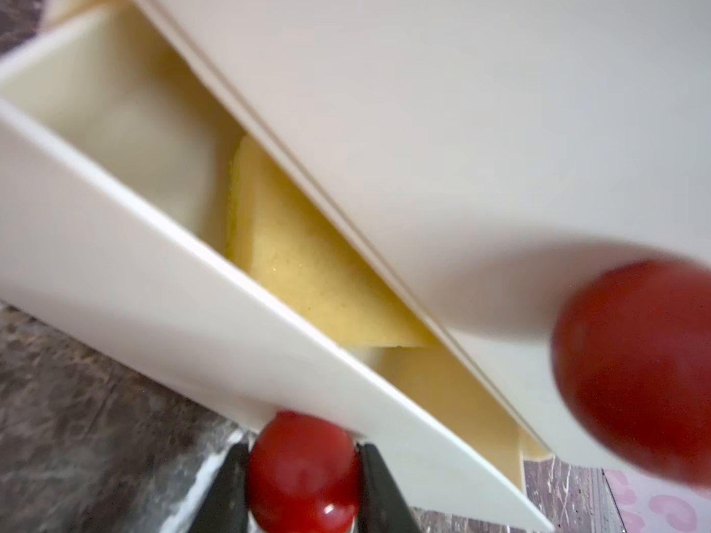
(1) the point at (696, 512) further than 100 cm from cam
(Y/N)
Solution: N.
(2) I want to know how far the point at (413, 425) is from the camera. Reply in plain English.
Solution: Somewhere near 8.4 cm.
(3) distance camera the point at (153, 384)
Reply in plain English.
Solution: Roughly 9.5 cm from the viewpoint.
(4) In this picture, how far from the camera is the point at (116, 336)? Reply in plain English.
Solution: Roughly 7.6 cm.
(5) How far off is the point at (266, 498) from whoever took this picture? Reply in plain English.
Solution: Maybe 7.6 cm.
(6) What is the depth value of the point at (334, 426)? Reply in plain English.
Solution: Looks like 9.1 cm.
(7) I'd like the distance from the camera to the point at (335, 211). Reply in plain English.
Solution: I'd estimate 6.5 cm.
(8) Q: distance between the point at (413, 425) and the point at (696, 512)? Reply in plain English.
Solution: 80.3 cm or so.
